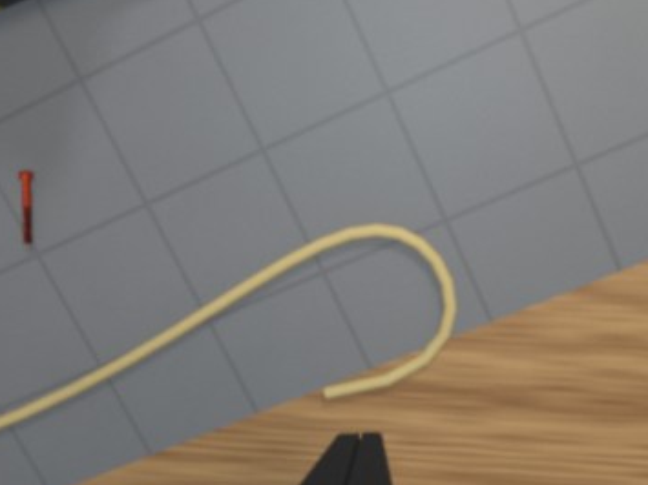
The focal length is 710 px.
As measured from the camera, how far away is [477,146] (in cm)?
22.3

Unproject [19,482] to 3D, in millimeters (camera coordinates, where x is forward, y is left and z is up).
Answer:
(293, 115, -92)

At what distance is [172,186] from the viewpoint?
0.249m

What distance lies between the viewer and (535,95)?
21.5 centimetres

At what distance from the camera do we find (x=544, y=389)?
0.239m

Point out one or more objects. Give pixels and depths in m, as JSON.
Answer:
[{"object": "bolt", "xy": [26, 205], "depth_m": 0.258}]

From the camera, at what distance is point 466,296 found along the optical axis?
0.775 feet

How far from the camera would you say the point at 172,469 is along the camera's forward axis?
27.8 cm

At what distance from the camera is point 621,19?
0.204 m

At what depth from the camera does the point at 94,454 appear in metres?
0.283
